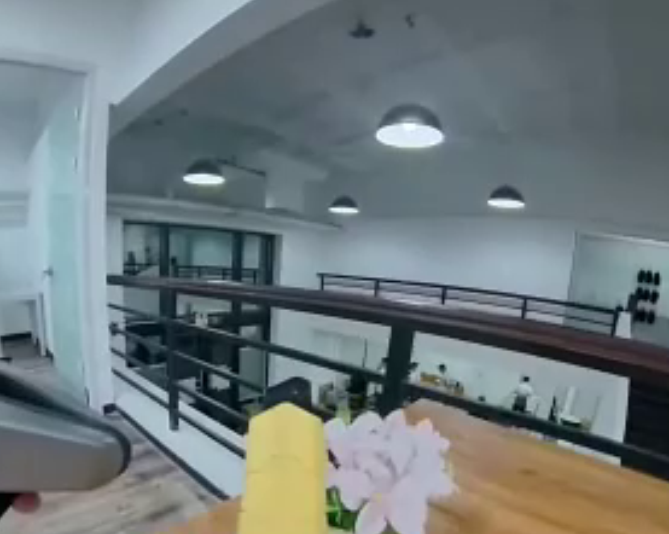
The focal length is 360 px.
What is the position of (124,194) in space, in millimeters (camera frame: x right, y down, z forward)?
(-2901, -1159, 4761)

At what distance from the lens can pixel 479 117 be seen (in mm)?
4718

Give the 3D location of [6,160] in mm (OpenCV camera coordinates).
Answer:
(-3780, -1545, 3421)

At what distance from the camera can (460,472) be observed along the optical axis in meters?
0.536

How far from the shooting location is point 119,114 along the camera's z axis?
8.216ft

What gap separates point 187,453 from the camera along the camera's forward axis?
1754 millimetres

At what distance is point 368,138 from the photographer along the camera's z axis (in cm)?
566.7

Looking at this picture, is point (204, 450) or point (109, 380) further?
point (109, 380)

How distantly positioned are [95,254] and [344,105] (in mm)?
3682

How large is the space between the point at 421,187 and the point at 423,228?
75.9 centimetres

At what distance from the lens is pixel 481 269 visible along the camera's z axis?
20.816 ft

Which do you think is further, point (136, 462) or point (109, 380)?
point (109, 380)

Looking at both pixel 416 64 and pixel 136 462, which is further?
pixel 416 64

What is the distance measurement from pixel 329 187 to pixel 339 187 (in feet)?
0.573

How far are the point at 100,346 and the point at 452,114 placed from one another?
15.654 feet

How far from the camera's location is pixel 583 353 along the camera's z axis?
0.747 meters

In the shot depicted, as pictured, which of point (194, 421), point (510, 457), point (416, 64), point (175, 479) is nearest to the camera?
point (510, 457)

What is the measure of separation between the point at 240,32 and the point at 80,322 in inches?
82.14

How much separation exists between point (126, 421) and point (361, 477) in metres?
2.562

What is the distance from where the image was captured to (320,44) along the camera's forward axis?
3661 mm

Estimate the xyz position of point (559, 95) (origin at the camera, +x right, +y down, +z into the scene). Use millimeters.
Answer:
(2512, -2009, 3919)

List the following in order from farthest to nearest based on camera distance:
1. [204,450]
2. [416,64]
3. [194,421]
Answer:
[416,64] > [194,421] > [204,450]

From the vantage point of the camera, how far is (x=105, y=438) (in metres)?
0.114
